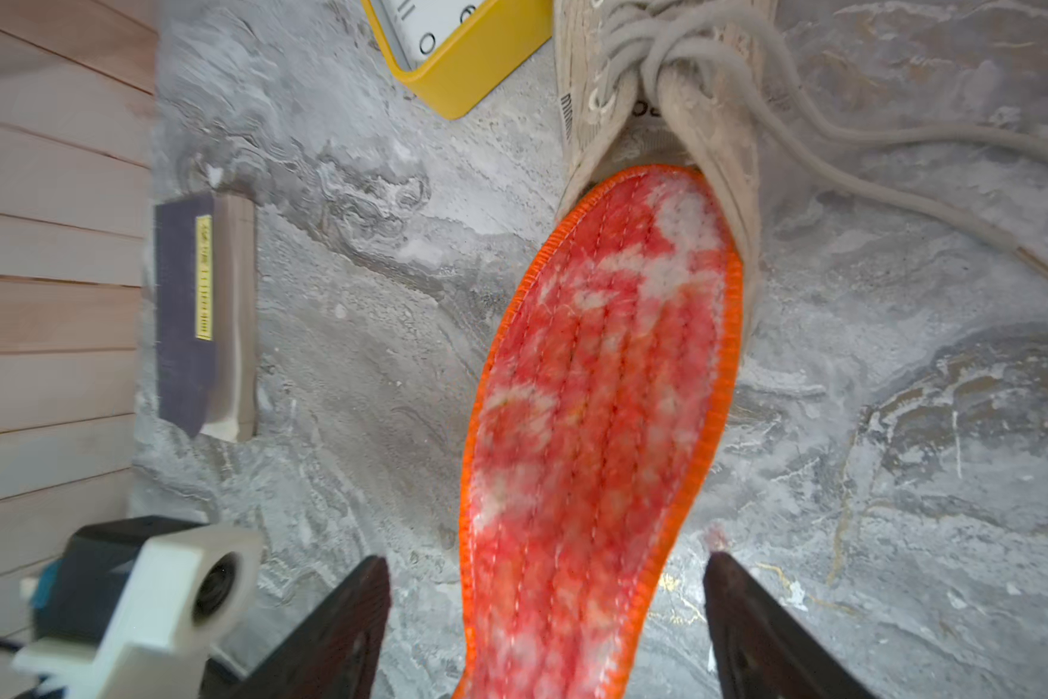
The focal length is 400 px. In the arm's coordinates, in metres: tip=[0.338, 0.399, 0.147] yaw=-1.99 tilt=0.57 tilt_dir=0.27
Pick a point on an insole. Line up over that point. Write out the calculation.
Insole: pixel (594, 432)
Spot straight below the gripper: (567, 556)
Gap right in the picture ≈ 0.004 m
Gap up in the picture ≈ 0.029 m
Picture right, in the arm's axes = (cos(yaw), sin(yaw)) = (cos(-1.99), sin(-1.99)) = (-0.407, -0.913)
Picture up, in the arm's axes = (-sin(yaw), cos(yaw)) = (0.913, -0.407)
Move = gap right × picture right + gap up × picture up = 0.004 × (-0.407, -0.913) + 0.029 × (0.913, -0.407) = (0.025, -0.015) m
Target = tip + move = (0.338, 0.399) + (0.025, -0.015) = (0.363, 0.384) m
Distance to move = √(0.025² + (-0.015)²) = 0.029 m
Lined up already (within 0.02 m)? 0.029 ≥ 0.02, so no
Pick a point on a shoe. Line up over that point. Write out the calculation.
Shoe: pixel (619, 109)
Spot straight below the gripper: (567, 556)
Gap right in the picture ≈ 0.005 m
Gap up in the picture ≈ 0.122 m
Picture right, in the arm's axes = (cos(yaw), sin(yaw)) = (cos(-1.99), sin(-1.99)) = (-0.407, -0.913)
Picture up, in the arm's axes = (-sin(yaw), cos(yaw)) = (0.913, -0.407)
Move = gap right × picture right + gap up × picture up = 0.005 × (-0.407, -0.913) + 0.122 × (0.913, -0.407) = (0.109, -0.054) m
Target = tip + move = (0.338, 0.399) + (0.109, -0.054) = (0.447, 0.345) m
Distance to move = √(0.109² + (-0.054)²) = 0.122 m
Lined up already (within 0.02 m)? 0.122 ≥ 0.02, so no
